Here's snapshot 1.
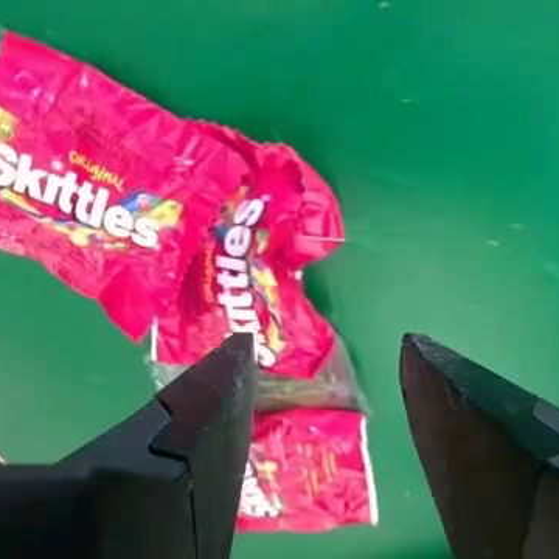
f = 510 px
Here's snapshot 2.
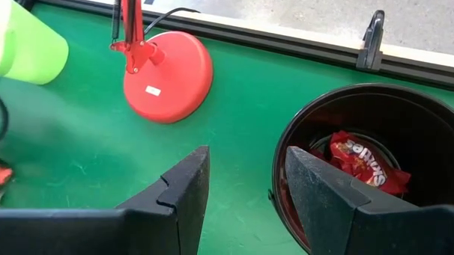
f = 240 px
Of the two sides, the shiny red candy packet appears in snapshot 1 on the left.
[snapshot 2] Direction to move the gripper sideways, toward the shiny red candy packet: right.
